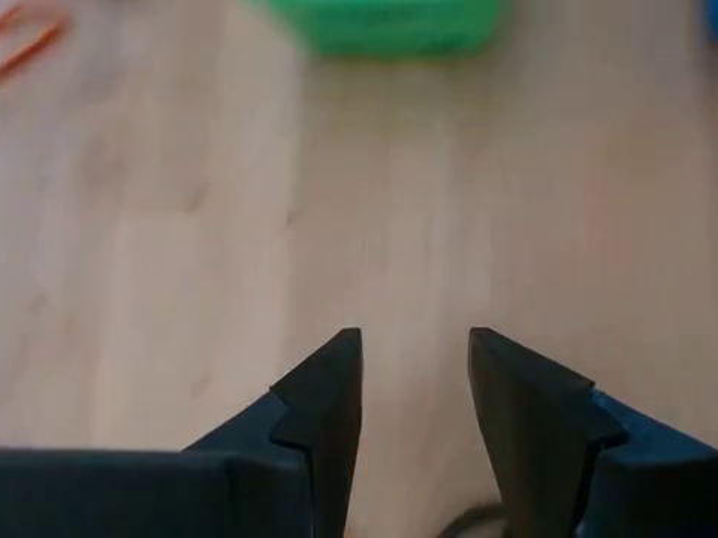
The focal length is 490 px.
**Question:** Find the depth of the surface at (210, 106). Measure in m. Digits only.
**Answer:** 0.256

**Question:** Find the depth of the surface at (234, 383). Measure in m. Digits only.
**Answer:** 0.224

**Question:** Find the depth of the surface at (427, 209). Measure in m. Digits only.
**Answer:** 0.224

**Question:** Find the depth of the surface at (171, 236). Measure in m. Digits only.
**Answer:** 0.245

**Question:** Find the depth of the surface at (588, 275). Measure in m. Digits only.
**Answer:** 0.205

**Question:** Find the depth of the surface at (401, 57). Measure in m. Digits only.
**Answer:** 0.241

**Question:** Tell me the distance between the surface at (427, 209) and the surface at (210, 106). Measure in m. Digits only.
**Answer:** 0.128

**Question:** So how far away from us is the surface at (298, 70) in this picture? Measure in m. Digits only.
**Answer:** 0.251

